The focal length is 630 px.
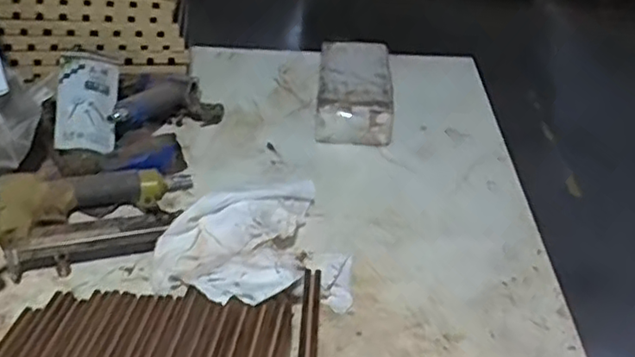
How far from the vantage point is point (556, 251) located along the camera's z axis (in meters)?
2.526

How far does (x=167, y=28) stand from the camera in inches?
37.03

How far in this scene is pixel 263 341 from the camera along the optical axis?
1.690ft

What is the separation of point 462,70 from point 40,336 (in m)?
0.768

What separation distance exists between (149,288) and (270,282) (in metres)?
0.152

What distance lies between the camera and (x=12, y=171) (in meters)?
0.714

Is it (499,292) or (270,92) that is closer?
(499,292)

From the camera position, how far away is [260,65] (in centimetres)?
109.2

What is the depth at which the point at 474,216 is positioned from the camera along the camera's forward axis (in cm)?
73.2

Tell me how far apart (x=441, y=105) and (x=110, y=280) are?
21.08 inches

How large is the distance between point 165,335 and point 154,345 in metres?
0.013

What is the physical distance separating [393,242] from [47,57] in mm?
593

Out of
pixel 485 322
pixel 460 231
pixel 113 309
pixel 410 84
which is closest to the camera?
pixel 113 309

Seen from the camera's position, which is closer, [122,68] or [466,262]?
[466,262]

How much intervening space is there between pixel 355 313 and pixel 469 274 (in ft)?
0.442

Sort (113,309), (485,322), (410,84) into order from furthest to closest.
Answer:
(410,84) → (485,322) → (113,309)

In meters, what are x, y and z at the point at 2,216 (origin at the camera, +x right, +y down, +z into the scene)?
(-0.331, 0.039, 0.666)

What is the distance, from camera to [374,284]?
0.659 meters

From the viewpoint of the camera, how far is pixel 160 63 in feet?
3.189

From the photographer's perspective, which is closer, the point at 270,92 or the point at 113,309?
the point at 113,309

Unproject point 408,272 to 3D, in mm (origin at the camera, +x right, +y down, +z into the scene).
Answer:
(96, 99, 672)

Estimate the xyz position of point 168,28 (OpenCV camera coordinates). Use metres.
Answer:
(-0.221, -0.224, 0.943)

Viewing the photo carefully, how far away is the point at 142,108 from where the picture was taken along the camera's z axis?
31.58 inches
